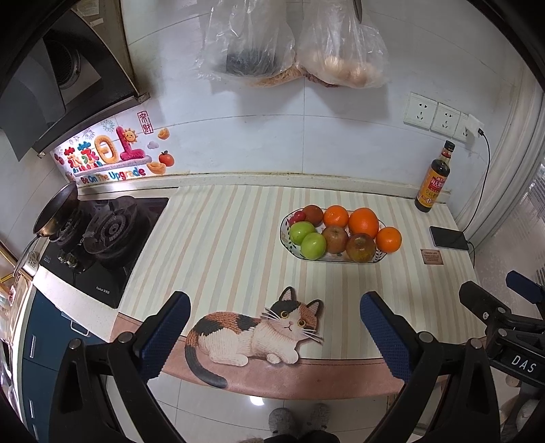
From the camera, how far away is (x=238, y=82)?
15.61 inches

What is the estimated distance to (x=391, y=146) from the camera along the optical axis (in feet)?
1.56

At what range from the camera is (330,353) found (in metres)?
0.34

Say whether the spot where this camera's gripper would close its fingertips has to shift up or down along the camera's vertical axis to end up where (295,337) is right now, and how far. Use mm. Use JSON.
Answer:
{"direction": "down", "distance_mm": 169}

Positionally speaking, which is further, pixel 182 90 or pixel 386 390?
pixel 182 90

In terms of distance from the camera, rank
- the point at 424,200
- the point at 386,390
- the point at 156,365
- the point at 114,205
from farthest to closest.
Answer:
the point at 114,205
the point at 424,200
the point at 386,390
the point at 156,365

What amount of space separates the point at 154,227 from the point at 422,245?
778 millimetres

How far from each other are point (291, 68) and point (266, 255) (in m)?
0.42

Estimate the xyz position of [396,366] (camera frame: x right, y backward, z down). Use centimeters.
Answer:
(5.3, -6.5, 5.8)

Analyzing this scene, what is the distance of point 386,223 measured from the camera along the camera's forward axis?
1.719ft

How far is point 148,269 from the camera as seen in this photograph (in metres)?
0.47

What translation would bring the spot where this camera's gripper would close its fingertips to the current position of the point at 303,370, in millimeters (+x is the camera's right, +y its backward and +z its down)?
(54, -191, 222)

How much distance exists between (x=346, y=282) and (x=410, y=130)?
17.03 inches

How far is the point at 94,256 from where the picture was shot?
48.7 cm

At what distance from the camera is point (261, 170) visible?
0.61m

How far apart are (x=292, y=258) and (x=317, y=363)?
240mm

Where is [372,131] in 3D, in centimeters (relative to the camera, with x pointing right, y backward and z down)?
(25.4, -45.4, -26.0)

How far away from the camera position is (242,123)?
48.9cm

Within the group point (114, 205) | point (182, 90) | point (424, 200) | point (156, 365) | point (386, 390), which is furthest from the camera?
point (114, 205)

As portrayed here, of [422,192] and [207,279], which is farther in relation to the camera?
[422,192]

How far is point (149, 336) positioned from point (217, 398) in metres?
1.11

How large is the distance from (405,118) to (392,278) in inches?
15.86

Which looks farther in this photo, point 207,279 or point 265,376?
point 207,279

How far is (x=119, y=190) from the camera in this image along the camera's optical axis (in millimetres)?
703

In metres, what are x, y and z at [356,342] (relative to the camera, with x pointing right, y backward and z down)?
(0.162, -0.345, 0.218)

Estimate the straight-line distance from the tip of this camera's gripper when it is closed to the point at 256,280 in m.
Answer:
0.33

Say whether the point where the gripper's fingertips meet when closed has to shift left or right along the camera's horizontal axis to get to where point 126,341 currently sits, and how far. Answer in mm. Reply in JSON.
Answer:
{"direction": "left", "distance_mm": 62}
